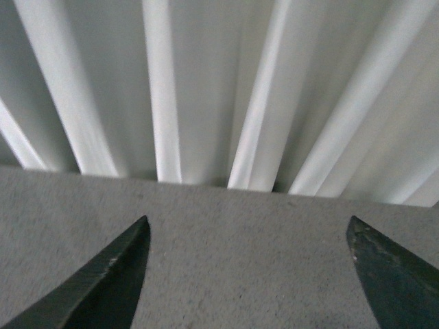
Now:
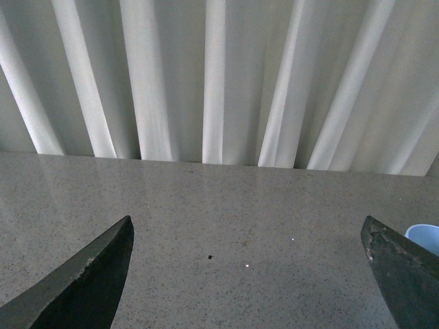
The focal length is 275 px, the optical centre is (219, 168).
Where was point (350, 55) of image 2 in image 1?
[360, 62]
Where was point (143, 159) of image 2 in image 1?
[82, 175]
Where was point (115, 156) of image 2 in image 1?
[45, 169]
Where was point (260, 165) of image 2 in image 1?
[229, 188]
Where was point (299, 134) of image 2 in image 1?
[280, 157]
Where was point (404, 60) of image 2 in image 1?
[436, 70]
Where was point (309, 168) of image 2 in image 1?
[290, 193]
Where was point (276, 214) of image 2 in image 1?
[239, 274]
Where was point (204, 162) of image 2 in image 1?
[158, 182]
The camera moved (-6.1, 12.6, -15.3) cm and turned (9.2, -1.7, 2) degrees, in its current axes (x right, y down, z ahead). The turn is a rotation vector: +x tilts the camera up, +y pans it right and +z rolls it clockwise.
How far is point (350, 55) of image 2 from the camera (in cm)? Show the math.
Same point in image 1: (360, 62)
Lens distortion: small
Without the rotation = (360, 62) rotated by (-9.2, 1.7, -2) degrees = (360, 104)
Parallax in y = 104 - 55 = 49 px
Pixels from centre = 104 - 168 = -64 px
Depth = (focal length * move down - pixels from centre * move ahead) / parallax = (275 * 12.6 - (-64) * (-15.3)) / 49 = (3465 - 979.2) / 49 = 2485.8 / 49 = 50.7 cm
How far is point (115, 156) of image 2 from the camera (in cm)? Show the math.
Same point in image 1: (45, 169)
Lens distortion: small
Without the rotation = (45, 169) rotated by (-9.2, 1.7, -2) degrees = (55, 219)
Parallax in y = 219 - 156 = 63 px
Pixels from centre = 219 - 168 = 51 px
Depth = (focal length * move down - pixels from centre * move ahead) / parallax = (275 * 12.6 - 51 * (-15.3)) / 63 = (3465 - (-780.3)) / 63 = 4245.3 / 63 = 67.4 cm
